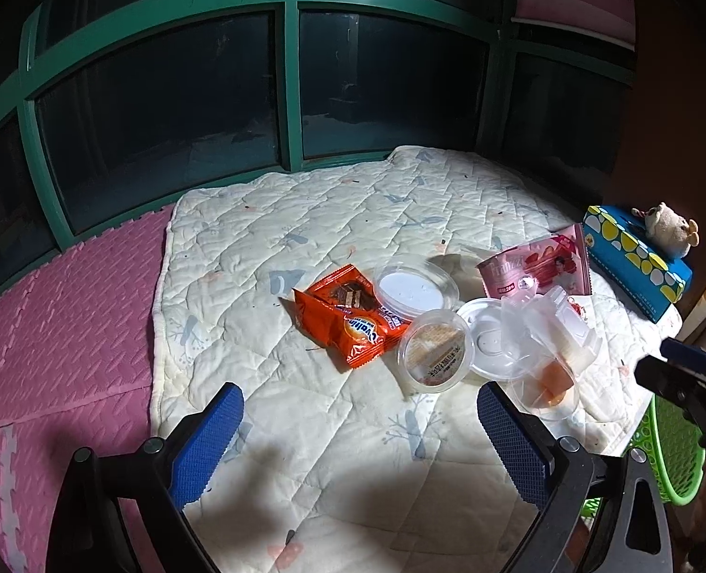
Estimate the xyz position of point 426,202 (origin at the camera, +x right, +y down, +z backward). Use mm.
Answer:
(132, -154, -500)

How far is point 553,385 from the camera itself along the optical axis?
19.9 centimetres

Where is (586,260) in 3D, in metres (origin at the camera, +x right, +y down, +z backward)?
(0.251, -0.032, -0.238)

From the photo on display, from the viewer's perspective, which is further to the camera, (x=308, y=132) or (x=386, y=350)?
(x=308, y=132)

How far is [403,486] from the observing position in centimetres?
16.9

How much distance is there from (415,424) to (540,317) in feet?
0.452

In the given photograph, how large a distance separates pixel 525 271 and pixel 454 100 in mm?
663

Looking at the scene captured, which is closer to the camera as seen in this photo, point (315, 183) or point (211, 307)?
point (211, 307)

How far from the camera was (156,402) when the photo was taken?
0.655ft

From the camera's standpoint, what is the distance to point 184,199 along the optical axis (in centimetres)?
49.9

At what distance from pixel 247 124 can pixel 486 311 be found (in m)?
0.587

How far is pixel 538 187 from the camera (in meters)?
0.626

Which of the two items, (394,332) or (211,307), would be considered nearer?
(394,332)

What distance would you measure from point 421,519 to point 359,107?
2.459 ft

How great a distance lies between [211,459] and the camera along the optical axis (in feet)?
0.248

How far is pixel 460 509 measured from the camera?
151 mm

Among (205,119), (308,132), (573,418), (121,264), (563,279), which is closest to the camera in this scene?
(573,418)

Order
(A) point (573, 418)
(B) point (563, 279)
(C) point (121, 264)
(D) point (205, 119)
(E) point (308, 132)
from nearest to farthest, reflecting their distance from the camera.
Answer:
1. (A) point (573, 418)
2. (B) point (563, 279)
3. (C) point (121, 264)
4. (D) point (205, 119)
5. (E) point (308, 132)

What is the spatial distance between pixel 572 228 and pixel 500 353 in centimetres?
15.8

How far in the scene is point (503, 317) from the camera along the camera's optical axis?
0.253 m

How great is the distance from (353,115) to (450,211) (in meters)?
0.354

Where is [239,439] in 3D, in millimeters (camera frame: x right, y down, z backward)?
(-90, 119, -193)

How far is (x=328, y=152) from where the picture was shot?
65.8cm
